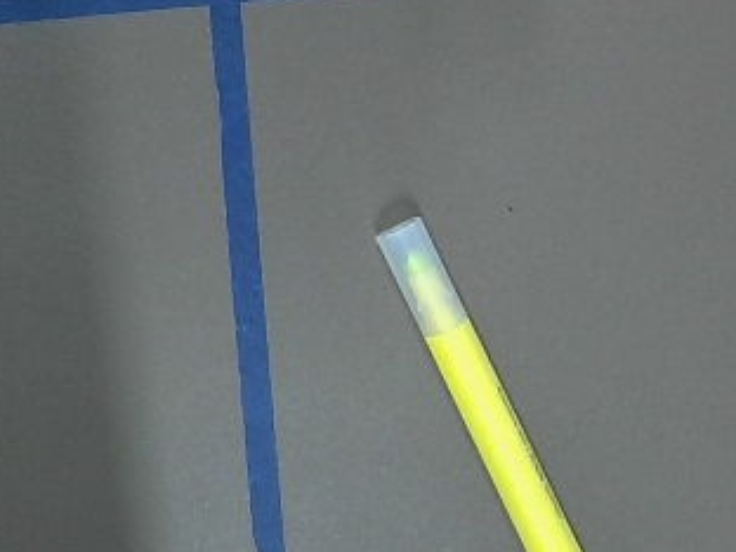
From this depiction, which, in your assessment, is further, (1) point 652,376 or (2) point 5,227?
(1) point 652,376

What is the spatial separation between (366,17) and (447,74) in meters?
0.032

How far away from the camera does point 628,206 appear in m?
0.363

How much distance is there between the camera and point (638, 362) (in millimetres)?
370

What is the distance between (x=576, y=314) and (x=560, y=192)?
0.040m

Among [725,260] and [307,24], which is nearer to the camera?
[307,24]

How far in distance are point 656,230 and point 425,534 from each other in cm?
12.4

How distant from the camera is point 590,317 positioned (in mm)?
367

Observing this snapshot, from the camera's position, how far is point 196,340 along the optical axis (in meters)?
0.355

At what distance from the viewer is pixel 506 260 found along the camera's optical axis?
14.23 inches

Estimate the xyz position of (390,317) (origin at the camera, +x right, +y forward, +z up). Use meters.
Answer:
(0.007, 0.360, -0.013)

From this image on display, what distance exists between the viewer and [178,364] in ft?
1.168

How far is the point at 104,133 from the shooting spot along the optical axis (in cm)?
34.3

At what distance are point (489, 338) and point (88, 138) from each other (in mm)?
146

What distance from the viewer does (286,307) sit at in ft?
1.170

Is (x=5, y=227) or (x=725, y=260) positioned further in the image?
(x=725, y=260)

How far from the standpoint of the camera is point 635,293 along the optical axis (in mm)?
367

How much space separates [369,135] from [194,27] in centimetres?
6.6

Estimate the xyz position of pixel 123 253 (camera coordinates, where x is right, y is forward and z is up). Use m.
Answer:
(-0.079, 0.349, 0.007)

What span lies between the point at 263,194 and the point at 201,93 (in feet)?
0.126

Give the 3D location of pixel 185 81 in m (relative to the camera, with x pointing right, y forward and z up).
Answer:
(-0.059, 0.343, 0.063)
